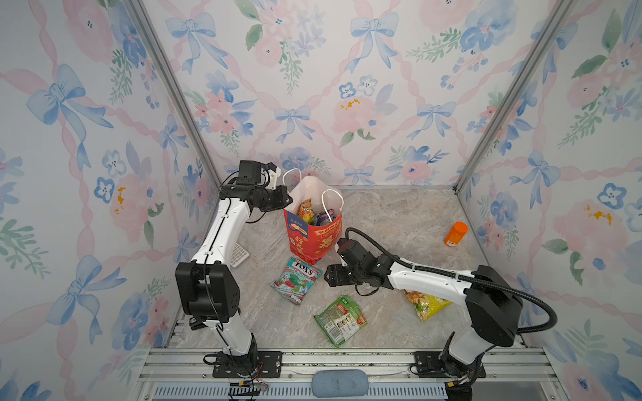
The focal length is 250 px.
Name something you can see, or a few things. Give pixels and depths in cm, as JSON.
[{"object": "green snack bag barcode", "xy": [342, 319], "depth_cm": 82.9}, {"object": "white scientific calculator", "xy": [239, 255], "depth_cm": 97.9}]
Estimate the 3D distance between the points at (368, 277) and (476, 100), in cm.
80.0
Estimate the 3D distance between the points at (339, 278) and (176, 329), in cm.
57.9
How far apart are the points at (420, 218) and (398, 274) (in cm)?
60.9
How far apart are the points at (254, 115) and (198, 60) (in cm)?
24.2
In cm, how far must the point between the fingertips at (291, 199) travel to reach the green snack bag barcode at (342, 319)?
43.7
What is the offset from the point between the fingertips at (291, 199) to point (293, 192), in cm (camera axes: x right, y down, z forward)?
0.7, -2.5, 0.9
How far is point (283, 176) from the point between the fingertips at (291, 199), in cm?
9.6
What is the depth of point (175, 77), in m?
0.86
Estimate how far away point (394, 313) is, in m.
0.86
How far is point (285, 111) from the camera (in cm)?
97.5
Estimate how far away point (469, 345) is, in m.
0.57
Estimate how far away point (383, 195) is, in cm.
121.2
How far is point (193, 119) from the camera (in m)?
0.98
